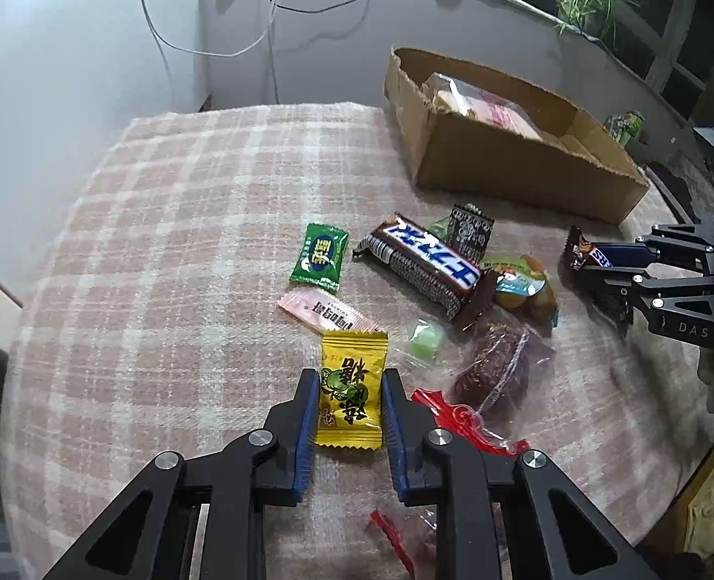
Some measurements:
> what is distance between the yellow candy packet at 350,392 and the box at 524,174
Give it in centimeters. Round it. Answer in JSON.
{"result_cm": 19}
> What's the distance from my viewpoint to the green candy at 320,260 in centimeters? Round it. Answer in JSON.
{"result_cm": 16}
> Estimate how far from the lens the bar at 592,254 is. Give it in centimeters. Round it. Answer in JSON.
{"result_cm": 17}
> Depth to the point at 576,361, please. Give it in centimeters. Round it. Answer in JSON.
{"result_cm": 15}
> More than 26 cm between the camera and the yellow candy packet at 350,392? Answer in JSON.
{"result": false}
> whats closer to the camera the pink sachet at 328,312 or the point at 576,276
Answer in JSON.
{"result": "pink sachet at 328,312"}
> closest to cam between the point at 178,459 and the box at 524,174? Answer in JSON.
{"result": "point at 178,459"}
